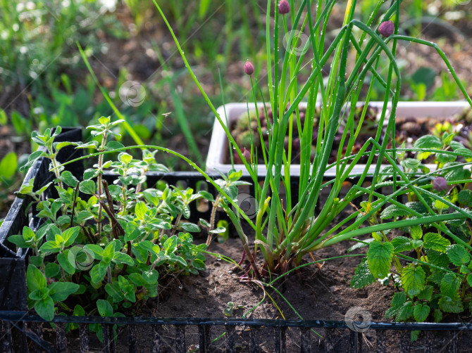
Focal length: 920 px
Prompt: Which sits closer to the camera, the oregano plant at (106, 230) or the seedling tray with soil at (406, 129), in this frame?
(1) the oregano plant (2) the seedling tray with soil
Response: (1) the oregano plant

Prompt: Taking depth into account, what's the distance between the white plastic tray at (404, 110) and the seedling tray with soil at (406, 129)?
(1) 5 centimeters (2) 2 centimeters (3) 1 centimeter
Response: (1) 5 centimeters

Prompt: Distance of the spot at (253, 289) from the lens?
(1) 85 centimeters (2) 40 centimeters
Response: (1) 85 centimeters

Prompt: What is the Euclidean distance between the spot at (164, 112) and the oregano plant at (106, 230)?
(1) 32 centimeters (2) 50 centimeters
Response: (2) 50 centimeters

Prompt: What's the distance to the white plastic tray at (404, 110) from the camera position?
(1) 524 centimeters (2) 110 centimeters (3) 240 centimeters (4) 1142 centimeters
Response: (2) 110 centimeters

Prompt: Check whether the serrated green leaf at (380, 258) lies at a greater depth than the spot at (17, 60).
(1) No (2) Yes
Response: (1) No

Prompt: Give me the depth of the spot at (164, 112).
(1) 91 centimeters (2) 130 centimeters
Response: (2) 130 centimeters

